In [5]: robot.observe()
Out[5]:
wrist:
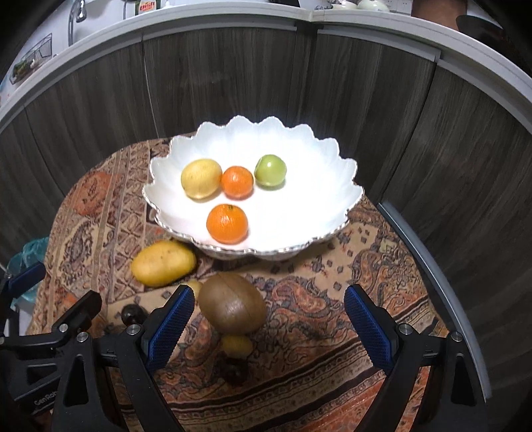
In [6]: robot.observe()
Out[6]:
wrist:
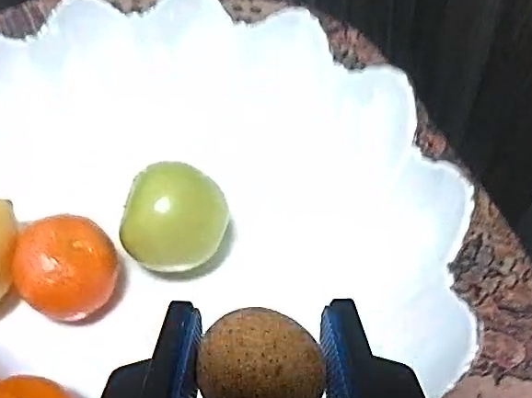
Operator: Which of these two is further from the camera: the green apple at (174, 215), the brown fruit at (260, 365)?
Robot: the green apple
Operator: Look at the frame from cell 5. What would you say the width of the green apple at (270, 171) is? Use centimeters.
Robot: 4.5 cm
